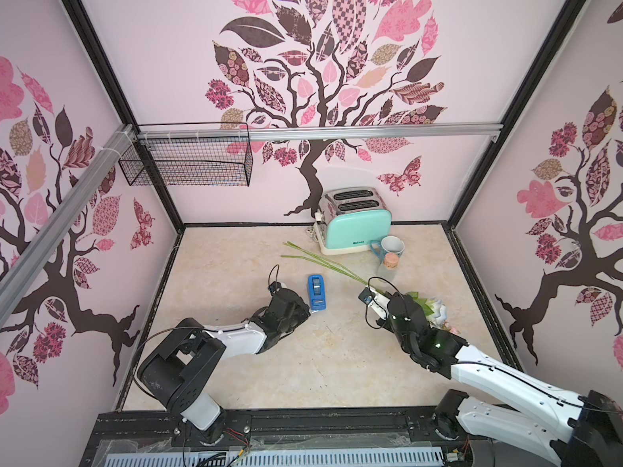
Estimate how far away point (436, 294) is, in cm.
102.9
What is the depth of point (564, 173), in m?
0.746
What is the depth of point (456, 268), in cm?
109.8
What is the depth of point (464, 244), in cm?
121.5
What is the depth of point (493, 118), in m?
0.953
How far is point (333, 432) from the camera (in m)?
0.751
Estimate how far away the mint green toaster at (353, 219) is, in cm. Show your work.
True span ≈ 24.5 cm
Edge pixels: (353, 186), (353, 252)
Span in the image = 252 - 186 = 66 px
Focal length ≈ 290 px
Depth = focal length * true span / span in the image = 290 * 24.5 / 66 = 107.7 cm
